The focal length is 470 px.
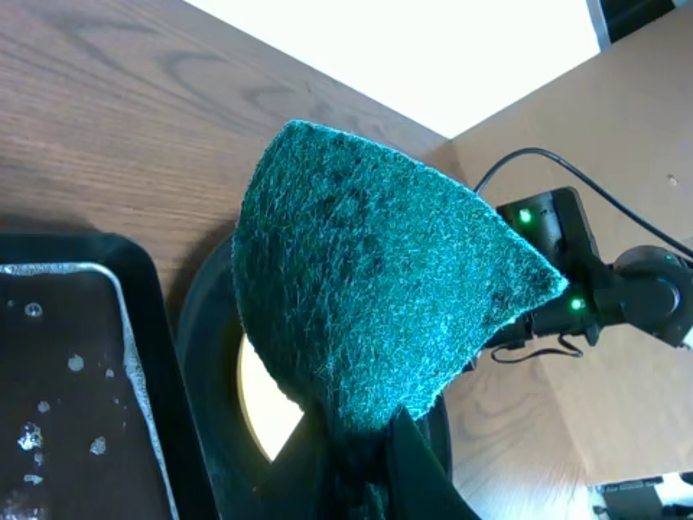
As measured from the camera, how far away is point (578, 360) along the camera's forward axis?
37.31 inches

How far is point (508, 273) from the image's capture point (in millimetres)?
97

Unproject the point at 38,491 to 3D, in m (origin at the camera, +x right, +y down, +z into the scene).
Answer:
(-0.155, 0.117, 0.236)

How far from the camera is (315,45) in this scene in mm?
658

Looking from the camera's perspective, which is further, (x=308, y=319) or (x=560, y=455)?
(x=560, y=455)

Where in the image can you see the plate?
(269,390)

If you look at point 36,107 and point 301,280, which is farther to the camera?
point 36,107

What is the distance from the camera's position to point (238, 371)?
0.36 m

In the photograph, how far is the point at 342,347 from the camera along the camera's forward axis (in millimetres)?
88

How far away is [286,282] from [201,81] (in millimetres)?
450

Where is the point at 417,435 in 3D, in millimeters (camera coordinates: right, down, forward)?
(12, 29, 76)

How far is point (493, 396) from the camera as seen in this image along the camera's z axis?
0.74m

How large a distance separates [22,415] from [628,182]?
0.99 m

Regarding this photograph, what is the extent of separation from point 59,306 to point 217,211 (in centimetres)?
17.0

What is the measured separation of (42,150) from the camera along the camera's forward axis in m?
0.32

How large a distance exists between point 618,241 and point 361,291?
0.96 m

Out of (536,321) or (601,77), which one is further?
(601,77)

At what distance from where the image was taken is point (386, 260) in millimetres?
91
